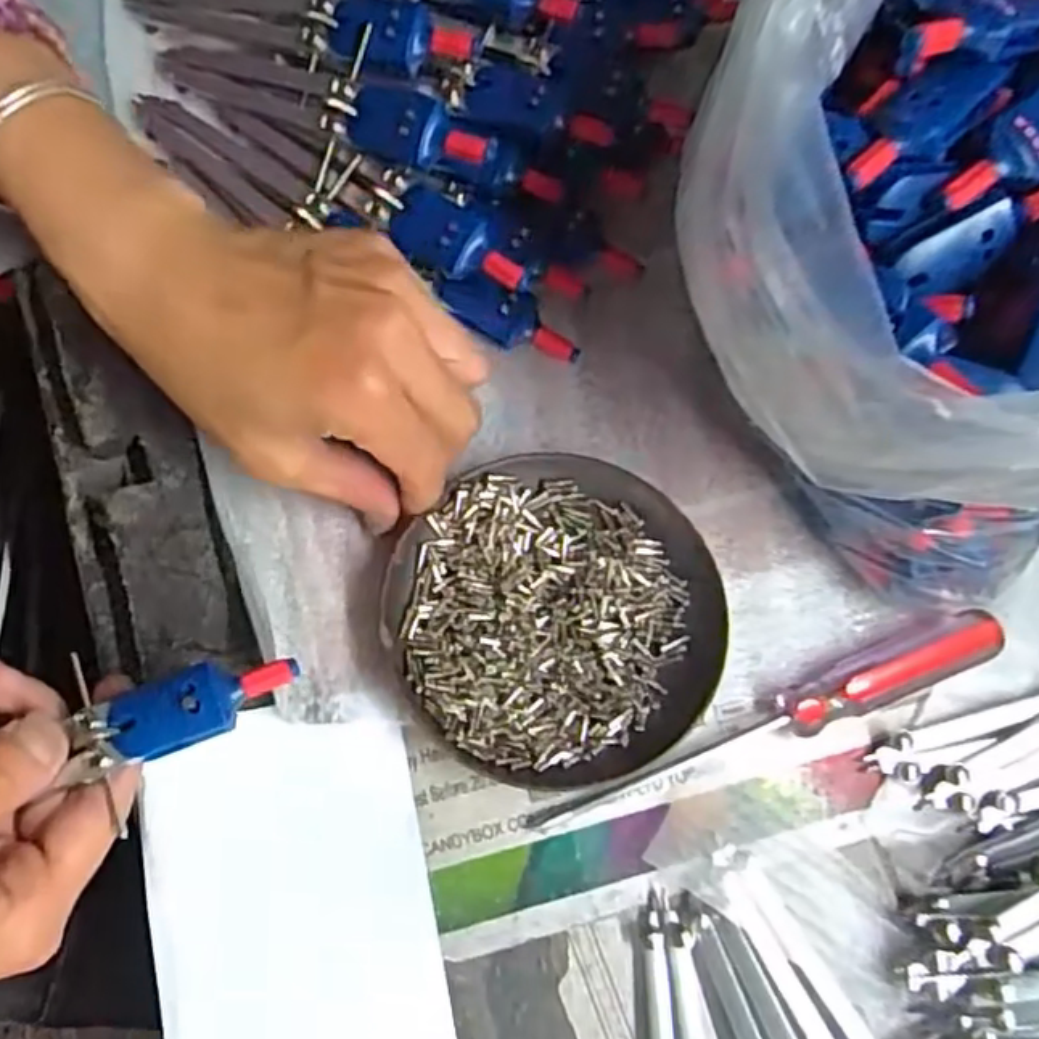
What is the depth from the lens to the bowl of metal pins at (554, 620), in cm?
32.8
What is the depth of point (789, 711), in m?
0.314
